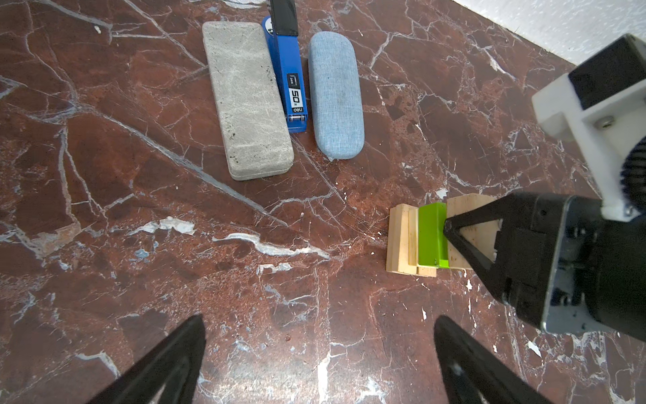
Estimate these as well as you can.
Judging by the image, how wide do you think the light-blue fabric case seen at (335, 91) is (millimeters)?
61

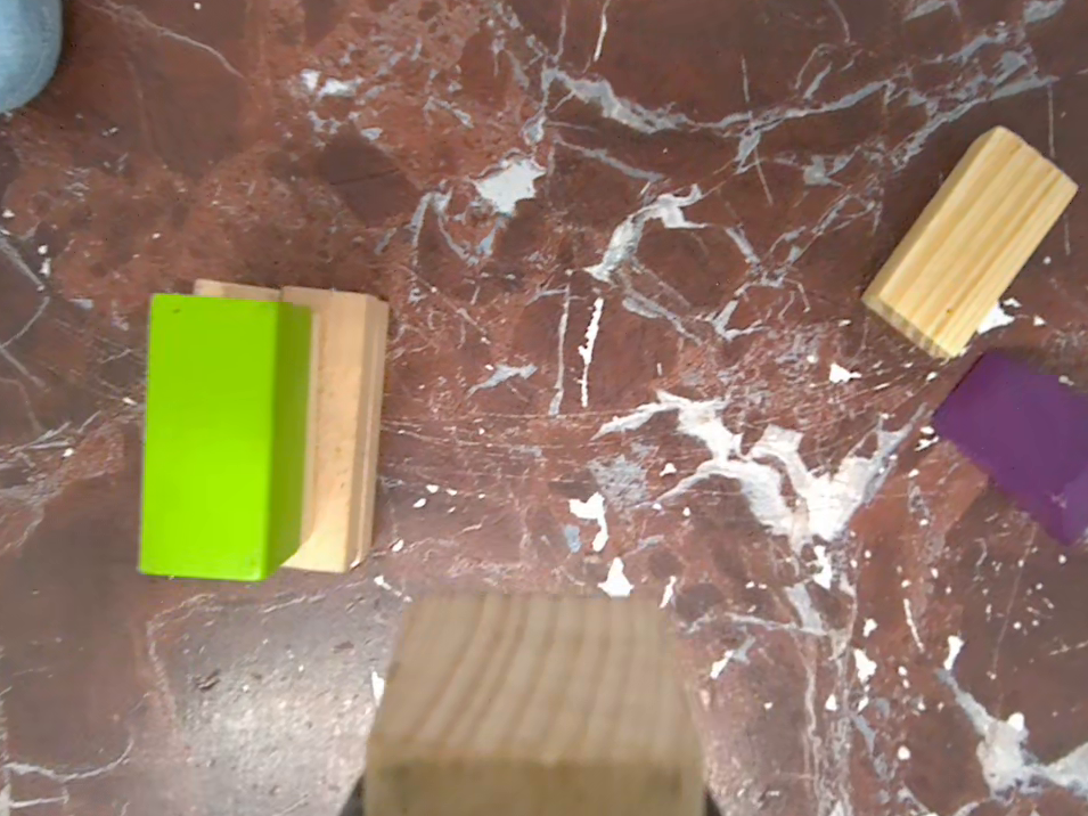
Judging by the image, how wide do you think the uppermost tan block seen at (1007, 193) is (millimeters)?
33

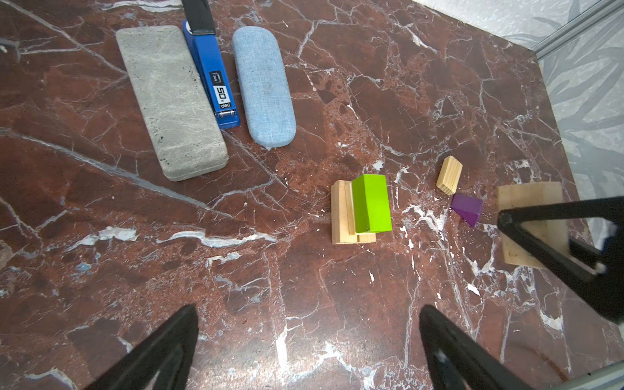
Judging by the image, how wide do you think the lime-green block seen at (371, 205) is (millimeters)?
40

